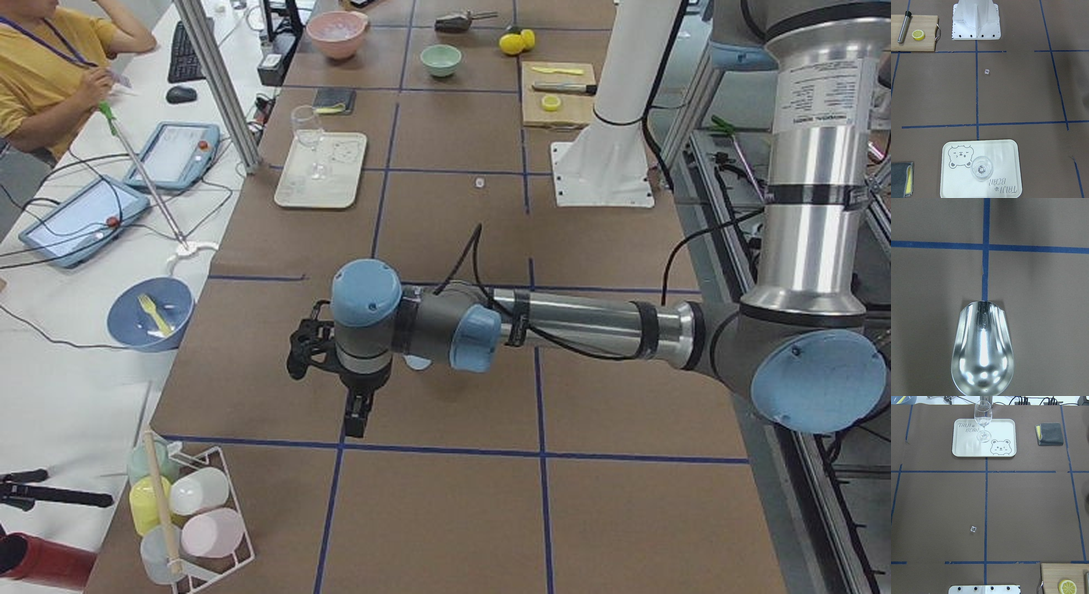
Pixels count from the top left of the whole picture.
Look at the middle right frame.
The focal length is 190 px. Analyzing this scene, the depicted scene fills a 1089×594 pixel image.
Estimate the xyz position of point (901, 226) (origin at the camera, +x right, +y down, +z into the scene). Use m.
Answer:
(-0.138, -0.110, 0.305)

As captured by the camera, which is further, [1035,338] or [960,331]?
[1035,338]

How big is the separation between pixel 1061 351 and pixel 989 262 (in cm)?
20.4

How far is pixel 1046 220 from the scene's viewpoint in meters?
0.310

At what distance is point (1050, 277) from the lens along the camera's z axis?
32.2 centimetres

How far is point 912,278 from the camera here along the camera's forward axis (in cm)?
31.5

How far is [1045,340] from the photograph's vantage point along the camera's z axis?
13.18 inches

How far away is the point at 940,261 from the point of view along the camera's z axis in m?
0.313

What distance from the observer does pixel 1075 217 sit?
31.1 cm

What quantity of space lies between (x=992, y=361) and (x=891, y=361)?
0.559 feet

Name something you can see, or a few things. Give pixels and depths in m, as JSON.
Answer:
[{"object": "scoop", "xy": [982, 350], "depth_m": 0.309}]

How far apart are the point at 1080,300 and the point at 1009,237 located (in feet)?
0.538

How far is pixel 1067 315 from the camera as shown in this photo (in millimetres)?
331

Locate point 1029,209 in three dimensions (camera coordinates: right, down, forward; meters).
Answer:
(0.065, -0.144, 0.307)

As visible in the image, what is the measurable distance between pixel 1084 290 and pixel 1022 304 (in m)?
0.114

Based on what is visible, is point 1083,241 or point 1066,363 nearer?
point 1083,241

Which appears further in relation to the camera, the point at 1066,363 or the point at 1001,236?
the point at 1066,363

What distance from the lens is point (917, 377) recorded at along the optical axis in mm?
335
